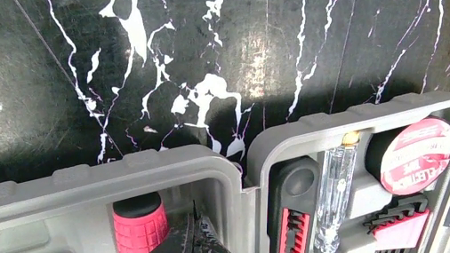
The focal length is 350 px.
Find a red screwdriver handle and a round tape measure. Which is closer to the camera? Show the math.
Red screwdriver handle: pixel (140, 228), depth ≈ 13.0 cm
Round tape measure: pixel (416, 155), depth ≈ 16.9 cm
Compare the depths: 13.0 < 16.9
Closer: red screwdriver handle
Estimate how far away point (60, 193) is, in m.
0.11
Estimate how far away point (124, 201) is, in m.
0.13
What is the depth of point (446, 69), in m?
0.18
